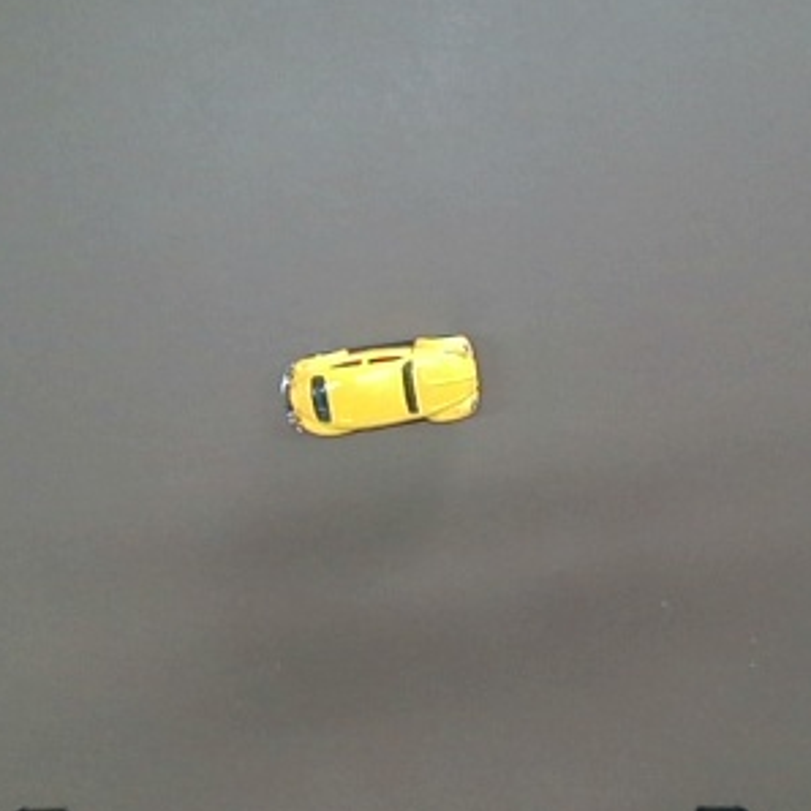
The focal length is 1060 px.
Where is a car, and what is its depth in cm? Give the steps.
Location: (379, 385)
Opposite edges: (287, 399), (479, 374)
Apparent size = sqrt((479 - 287)^2 + (399 - 374)^2) = 194 px
Real size ≈ 10.8 cm
Distance = focal length * real size / apparent size = 1060 * 10.8 / 194 = 59.0 cm
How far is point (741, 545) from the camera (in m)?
0.631
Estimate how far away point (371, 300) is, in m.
0.601
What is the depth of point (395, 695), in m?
0.646
